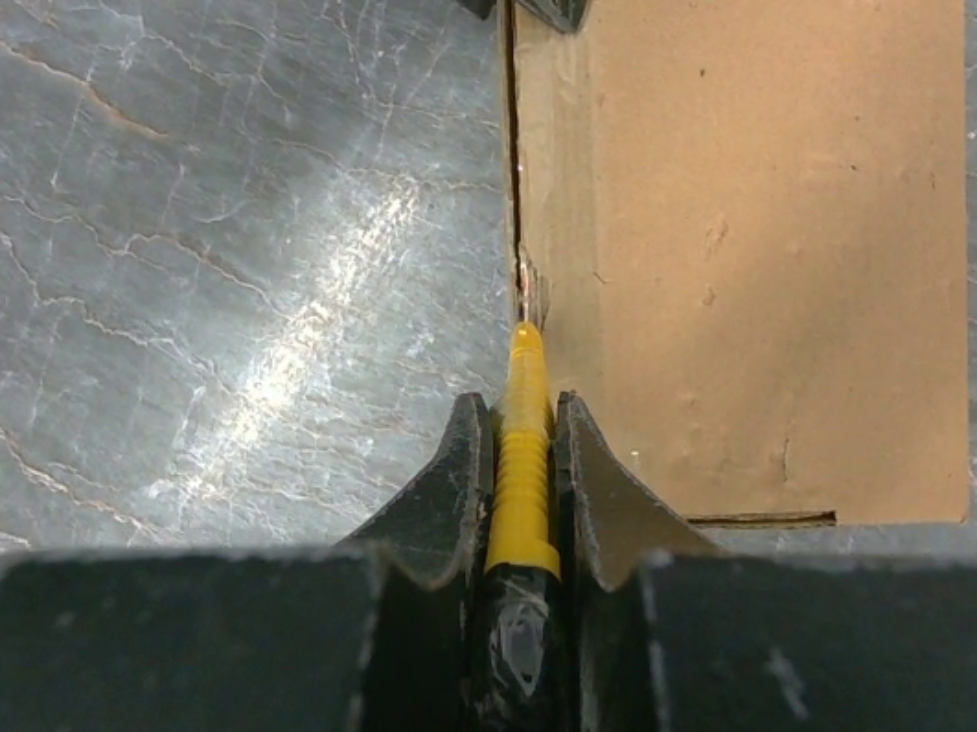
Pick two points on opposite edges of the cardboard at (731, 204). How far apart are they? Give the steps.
Physical span ≈ 13.0 cm
Edges: (513, 206), (962, 202)
Apparent span = √((962 − 513)² + (206 − 202)²) = 449 px
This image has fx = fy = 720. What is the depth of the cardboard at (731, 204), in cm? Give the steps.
Depth = focal length × physical span / apparent span = 720 × 13.0 / 449 = 20.8 cm
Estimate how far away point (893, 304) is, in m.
0.206
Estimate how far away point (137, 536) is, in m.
0.244
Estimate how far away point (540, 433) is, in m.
0.125
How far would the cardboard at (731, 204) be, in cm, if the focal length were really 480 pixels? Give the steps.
Depth = focal length × physical span / apparent span = 480 × 13.0 / 449 = 13.9 cm
